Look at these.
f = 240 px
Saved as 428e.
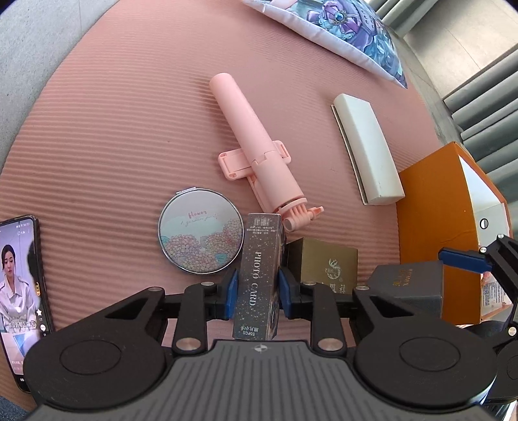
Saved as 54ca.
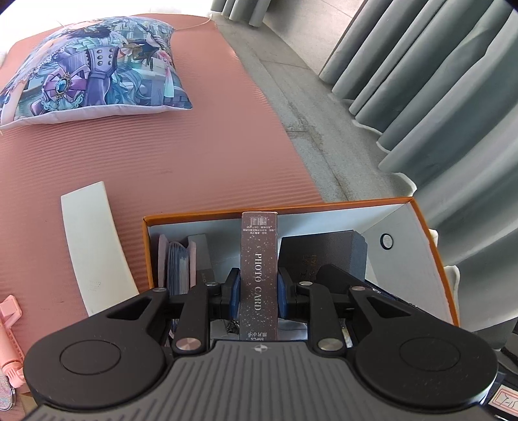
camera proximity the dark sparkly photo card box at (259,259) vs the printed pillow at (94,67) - The dark sparkly photo card box
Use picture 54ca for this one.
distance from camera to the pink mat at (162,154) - 12.4 inches
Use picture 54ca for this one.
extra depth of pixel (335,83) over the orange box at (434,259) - 14.1 inches
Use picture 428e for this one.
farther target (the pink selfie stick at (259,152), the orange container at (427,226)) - The orange container
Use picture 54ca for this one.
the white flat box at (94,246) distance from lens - 7.9 inches
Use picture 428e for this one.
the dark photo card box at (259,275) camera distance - 5.5 inches
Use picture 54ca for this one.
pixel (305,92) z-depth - 21.8 inches
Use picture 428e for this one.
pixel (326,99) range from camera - 12.6 inches
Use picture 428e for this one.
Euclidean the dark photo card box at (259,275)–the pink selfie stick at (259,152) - 4.4 inches
